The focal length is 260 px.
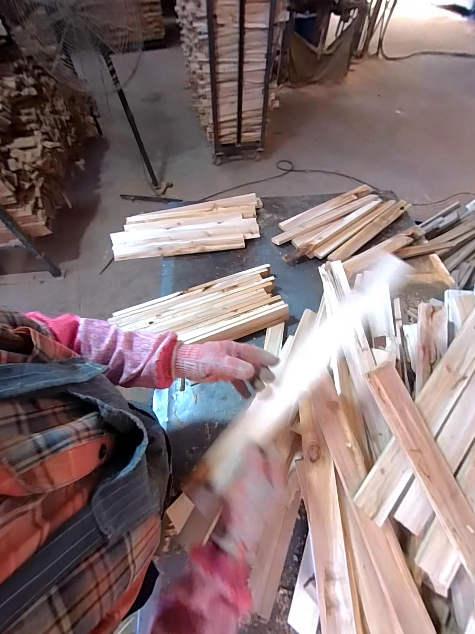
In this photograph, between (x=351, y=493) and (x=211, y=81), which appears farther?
(x=211, y=81)

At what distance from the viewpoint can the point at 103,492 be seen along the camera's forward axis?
0.760 ft

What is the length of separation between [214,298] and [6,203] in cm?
130.6

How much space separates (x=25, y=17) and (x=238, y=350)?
246.7 cm

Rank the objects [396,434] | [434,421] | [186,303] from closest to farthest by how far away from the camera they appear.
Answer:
[396,434] → [434,421] → [186,303]

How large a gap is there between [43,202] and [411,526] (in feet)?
6.64

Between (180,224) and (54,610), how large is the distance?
970 millimetres

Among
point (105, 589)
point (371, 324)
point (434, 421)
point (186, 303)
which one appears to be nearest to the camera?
point (105, 589)

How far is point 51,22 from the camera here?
1.54 m

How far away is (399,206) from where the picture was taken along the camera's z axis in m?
0.95

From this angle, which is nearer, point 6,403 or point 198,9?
point 6,403

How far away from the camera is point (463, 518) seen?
37.3cm

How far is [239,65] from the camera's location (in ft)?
6.41

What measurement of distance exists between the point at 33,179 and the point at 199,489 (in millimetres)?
1754

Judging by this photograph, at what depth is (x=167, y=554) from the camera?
50.1 centimetres

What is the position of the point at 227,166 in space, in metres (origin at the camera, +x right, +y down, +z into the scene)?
(-0.090, -1.441, 2.487)

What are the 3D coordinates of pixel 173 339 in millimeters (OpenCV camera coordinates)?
(-106, 37, 427)

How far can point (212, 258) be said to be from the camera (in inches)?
36.60

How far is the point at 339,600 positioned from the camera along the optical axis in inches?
14.88

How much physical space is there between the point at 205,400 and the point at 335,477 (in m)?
0.35

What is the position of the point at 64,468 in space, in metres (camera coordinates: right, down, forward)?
(-0.132, 0.115, 0.195)

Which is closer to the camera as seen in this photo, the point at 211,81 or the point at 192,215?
the point at 192,215

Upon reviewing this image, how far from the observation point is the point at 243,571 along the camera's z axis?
0.29 m
